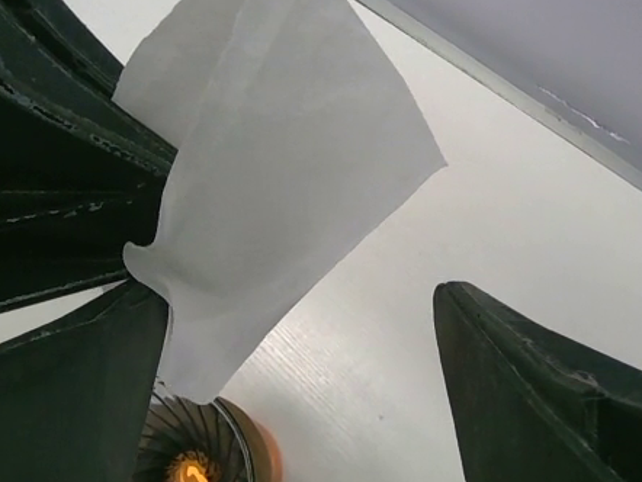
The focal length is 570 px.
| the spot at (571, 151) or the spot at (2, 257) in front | the spot at (2, 257) |
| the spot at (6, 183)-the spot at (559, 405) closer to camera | the spot at (559, 405) |
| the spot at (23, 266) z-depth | 0.13 metres |
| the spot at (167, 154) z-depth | 0.12 metres |
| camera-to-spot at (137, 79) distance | 0.12 metres |
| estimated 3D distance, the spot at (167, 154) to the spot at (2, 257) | 0.04 metres |
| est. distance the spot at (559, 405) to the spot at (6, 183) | 0.11 metres |
